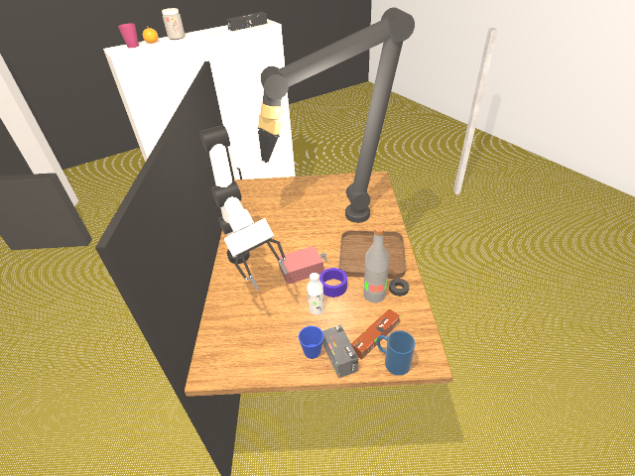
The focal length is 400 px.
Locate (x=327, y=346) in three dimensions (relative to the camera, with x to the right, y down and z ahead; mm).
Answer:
(31, 323, 1179)

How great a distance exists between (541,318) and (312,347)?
1.58 metres

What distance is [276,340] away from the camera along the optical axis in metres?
1.27

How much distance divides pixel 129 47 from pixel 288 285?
3.892 ft

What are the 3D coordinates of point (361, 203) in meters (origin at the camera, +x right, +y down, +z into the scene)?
(0.184, -0.142, 1.649)

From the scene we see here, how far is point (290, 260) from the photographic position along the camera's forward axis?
1.46 meters

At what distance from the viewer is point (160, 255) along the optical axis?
3.380 ft

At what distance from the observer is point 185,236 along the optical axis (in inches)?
48.40

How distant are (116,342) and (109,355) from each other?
0.263 ft

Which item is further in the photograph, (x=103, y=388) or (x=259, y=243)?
(x=103, y=388)

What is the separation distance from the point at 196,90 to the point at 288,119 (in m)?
0.73

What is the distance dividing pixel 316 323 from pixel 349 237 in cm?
45.0

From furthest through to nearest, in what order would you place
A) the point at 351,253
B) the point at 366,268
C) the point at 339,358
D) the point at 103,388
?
the point at 103,388, the point at 351,253, the point at 366,268, the point at 339,358

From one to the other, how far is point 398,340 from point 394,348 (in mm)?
40

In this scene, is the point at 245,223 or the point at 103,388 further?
the point at 103,388

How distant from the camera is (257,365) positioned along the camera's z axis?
120.4 cm

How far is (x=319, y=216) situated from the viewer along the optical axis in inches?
68.95

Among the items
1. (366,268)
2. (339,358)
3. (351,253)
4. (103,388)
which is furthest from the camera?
(103,388)

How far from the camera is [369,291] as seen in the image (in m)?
1.34

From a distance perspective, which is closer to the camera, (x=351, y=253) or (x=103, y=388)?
(x=351, y=253)

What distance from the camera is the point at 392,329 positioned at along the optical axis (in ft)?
4.20

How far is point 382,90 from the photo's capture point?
137.3 centimetres

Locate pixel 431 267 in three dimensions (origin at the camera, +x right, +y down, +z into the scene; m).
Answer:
(0.710, 0.183, 2.479)
